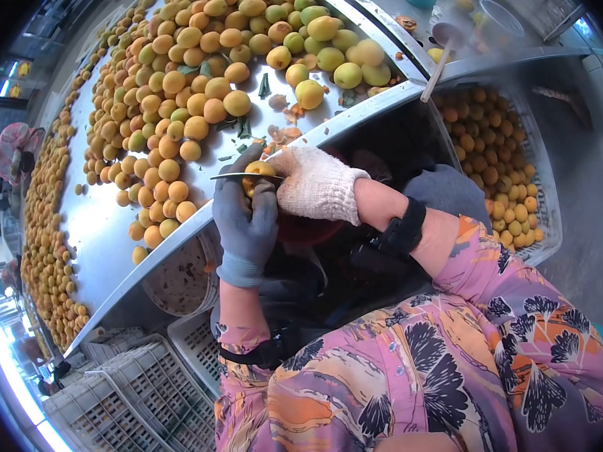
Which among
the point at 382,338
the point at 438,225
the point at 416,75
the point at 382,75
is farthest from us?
the point at 382,75

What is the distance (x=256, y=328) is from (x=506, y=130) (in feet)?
2.394

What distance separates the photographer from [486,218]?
0.753ft

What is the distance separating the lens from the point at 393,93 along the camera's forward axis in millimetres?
260

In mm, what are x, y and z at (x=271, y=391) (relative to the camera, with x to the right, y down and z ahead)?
(-35, 180, 205)

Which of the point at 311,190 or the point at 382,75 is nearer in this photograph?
the point at 311,190

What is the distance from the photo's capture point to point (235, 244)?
0.771ft

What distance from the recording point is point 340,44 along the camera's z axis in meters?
0.284

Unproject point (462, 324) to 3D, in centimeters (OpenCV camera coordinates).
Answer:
(15.0, 9.2, 16.4)

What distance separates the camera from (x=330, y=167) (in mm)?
219

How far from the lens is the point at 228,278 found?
0.831 feet

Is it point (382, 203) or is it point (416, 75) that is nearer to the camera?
point (382, 203)

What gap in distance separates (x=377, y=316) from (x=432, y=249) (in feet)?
0.371

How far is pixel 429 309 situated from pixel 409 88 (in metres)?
0.285

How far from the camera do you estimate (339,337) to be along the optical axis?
255mm

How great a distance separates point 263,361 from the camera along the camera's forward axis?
0.857 feet

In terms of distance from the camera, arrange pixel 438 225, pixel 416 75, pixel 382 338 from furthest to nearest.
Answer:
pixel 416 75 → pixel 382 338 → pixel 438 225

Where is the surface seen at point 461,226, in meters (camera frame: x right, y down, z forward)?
(0.167, -0.001, 0.201)

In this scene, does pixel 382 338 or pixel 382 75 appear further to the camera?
pixel 382 75

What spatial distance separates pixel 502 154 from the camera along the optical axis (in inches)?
16.78

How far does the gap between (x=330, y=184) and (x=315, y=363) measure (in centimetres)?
19.3

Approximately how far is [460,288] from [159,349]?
2.605 feet

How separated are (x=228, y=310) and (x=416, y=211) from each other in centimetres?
23.9
